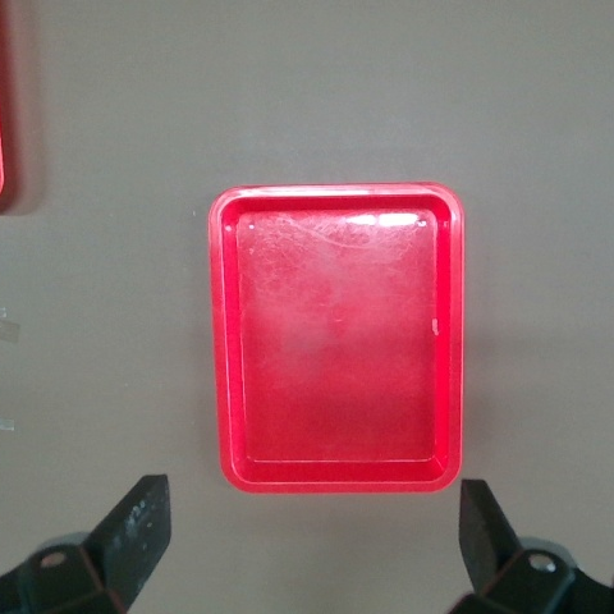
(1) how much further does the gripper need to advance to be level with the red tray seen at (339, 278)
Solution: 0.390 m
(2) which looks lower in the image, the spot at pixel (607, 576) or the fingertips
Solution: the spot at pixel (607, 576)
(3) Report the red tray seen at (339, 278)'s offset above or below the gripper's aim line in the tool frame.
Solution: 0.049 m up
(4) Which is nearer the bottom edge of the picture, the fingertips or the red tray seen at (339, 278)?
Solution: the fingertips
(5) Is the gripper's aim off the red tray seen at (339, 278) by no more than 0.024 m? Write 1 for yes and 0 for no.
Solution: 0
